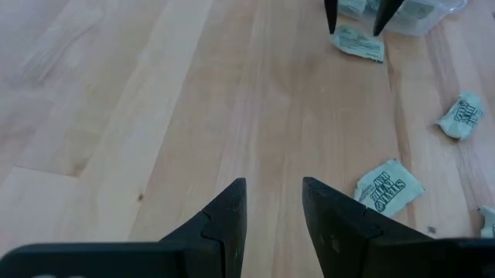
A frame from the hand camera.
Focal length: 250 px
Relative move from jaws to the container at <420, 14> (cm)? Roughly is fine. 17 to the right / 9 up / 19 forward
Forward gap along the gripper's pointing direction between gripper tips and the green packet at <458, 123> (cm)? Roughly is fine. Digits only. 11
is the green packet at <458, 123> left of the jaws No
